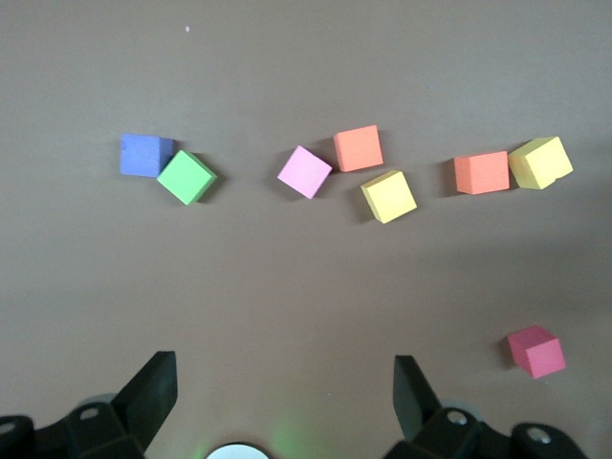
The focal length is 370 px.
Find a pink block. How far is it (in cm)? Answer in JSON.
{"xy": [534, 346], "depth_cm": 63.8}
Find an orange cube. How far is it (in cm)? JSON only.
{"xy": [358, 145], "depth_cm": 56.7}
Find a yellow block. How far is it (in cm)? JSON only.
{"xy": [387, 193], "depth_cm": 58.3}
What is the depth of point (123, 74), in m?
0.596
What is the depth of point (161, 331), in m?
0.676
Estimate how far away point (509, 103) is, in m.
0.623
